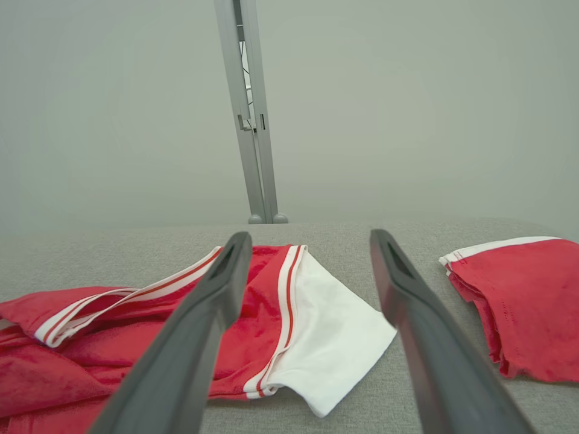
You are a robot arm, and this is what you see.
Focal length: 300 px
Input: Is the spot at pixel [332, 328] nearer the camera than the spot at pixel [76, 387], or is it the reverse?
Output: The spot at pixel [76, 387] sits closer.
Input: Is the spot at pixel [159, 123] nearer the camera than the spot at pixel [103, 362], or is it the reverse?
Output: The spot at pixel [103, 362] sits closer.
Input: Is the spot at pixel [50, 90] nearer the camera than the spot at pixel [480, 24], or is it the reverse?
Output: The spot at pixel [480, 24] sits closer.
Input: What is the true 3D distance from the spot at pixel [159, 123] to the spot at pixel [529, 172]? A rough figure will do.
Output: About 89 cm apart.
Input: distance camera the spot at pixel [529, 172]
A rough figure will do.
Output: Roughly 68 cm.
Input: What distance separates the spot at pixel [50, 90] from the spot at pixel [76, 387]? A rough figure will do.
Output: Best guess: 79 cm.
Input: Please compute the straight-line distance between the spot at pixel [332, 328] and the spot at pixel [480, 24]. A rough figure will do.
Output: Around 65 cm, point to point.
